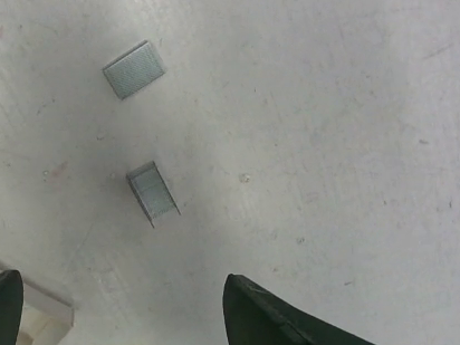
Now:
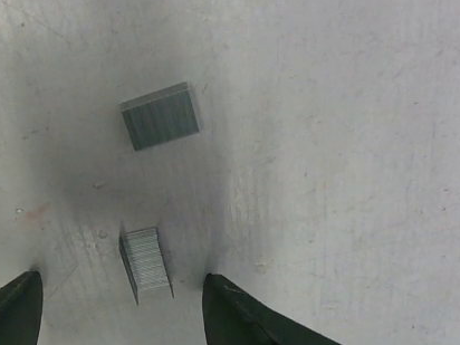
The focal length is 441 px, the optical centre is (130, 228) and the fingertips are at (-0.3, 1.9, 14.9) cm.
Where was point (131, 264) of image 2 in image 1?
[141, 197]
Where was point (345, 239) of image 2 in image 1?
[303, 137]
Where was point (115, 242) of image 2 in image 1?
[124, 182]
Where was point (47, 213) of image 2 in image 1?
[67, 170]
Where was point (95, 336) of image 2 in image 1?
[127, 271]
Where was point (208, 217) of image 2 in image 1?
[190, 142]
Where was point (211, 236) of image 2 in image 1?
[197, 158]
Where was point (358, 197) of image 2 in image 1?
[301, 98]
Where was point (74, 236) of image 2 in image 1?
[91, 184]
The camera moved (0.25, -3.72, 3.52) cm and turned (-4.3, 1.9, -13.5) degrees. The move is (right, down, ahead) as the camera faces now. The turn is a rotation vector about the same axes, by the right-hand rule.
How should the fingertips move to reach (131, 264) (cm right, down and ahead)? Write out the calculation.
Match in image 1: (141, 197)
Lens distortion: small
Corrected for the turn = (141, 197) rotated by (4.3, -1.9, 13.5) degrees = (137, 166)
Disparity in y = 166 − 264 = -98 px
Pixels from centre = 166 − 228 = -62 px
Depth = (focal length × move down − pixels from centre × move ahead) ÷ disparity = (441 × (-3.72) − (-62) × 3.52) ÷ (-98) = (-1640.52 − (-218.24)) ÷ (-98) = -1422.28 ÷ (-98) = 14.5 cm
Right of the camera = (x − centre x) × depth ÷ focal length = (131 − 130) × 14.5 ÷ 441 = 0.0 cm
Down from the camera = (y − centre y) × depth ÷ focal length = (264 − 228) × 14.5 ÷ 441 = 1.2 cm
Offset = (right, down, depth) − fingertips = (0.0, 1.2, 14.5) − (-0.3, 1.9, 14.9) = (0.3, -0.7, -0.4) cm
Between the fingers? yes
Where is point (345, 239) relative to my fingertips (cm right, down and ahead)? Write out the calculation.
Match in image 1: (303, 137)
Lens distortion: small
Corrected for the turn = (303, 137) rotated by (4.3, -1.9, 13.5) degrees = (309, 145)
Disparity in y = 145 − 239 = -94 px
Pixels from centre = 145 − 228 = -83 px
Depth = (focal length × move down − pixels from centre × move ahead) ÷ disparity = (441 × (-3.72) − (-83) × 3.52) ÷ (-94) = (-1640.52 − (-292.16)) ÷ (-94) = -1348.36 ÷ (-94) = 14.3 cm
Right of the camera = (x − centre x) × depth ÷ focal length = (345 − 130) × 14.3 ÷ 441 = 7.0 cm
Down from the camera = (y − centre y) × depth ÷ focal length = (239 − 228) × 14.3 ÷ 441 = 0.4 cm
Offset = (right, down, depth) − fingertips = (7.0, 0.4, 14.3) − (-0.3, 1.9, 14.9) = (7.3, -1.5, -0.6) cm
Between the fingers? no
